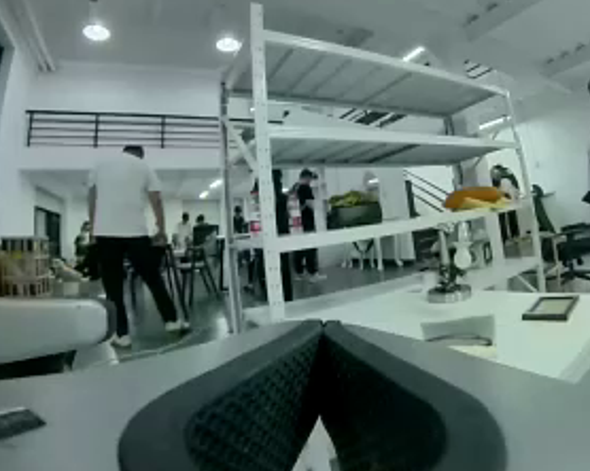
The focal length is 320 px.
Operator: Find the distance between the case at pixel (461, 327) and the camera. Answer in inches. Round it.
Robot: 25 inches
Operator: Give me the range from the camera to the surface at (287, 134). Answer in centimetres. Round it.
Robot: 114 centimetres
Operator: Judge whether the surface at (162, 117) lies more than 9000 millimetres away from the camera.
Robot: no
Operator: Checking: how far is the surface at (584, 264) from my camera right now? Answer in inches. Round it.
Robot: 110 inches
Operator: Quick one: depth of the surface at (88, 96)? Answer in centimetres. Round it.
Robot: 573 centimetres
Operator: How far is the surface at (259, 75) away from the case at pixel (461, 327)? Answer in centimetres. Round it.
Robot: 105 centimetres
